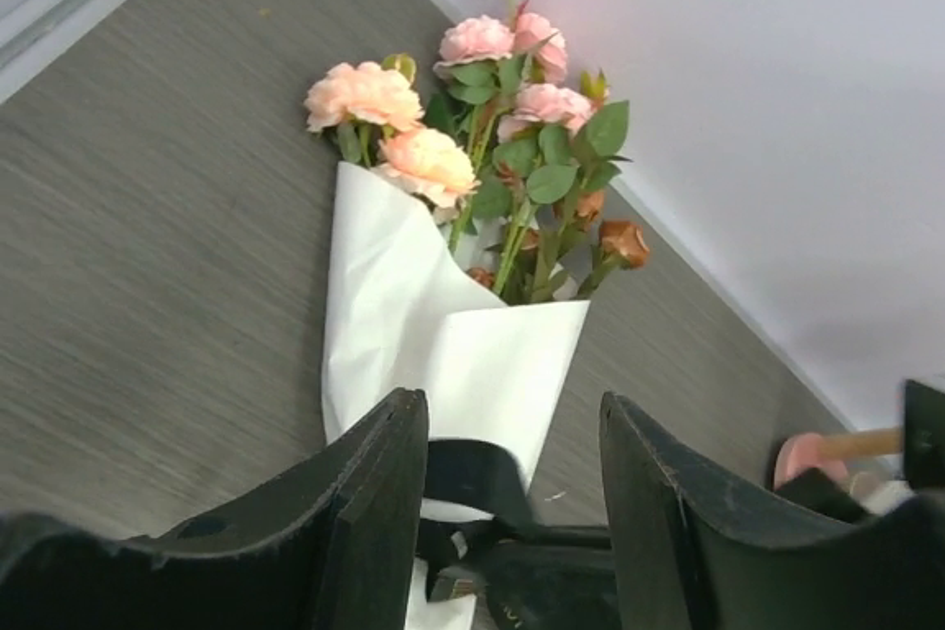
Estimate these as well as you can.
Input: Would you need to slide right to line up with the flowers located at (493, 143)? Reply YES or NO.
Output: NO
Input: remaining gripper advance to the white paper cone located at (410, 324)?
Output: 175mm
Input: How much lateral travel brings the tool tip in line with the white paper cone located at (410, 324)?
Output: Left by 67mm
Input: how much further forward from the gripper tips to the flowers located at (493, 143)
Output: 374mm
